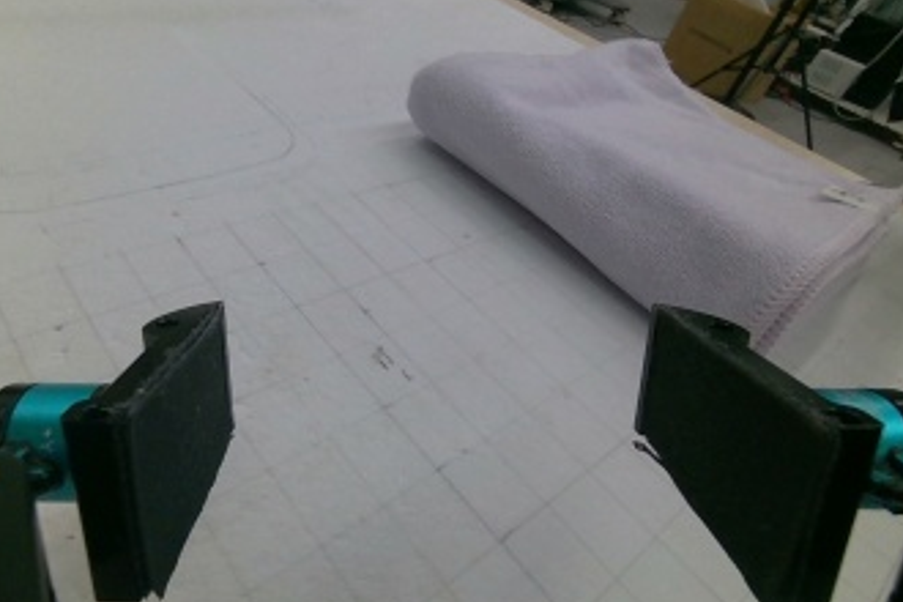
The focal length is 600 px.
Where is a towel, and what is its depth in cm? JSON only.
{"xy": [693, 209], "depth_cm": 21.9}
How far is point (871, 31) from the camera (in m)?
2.611
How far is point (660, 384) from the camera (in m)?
0.098
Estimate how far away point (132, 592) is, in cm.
6.9
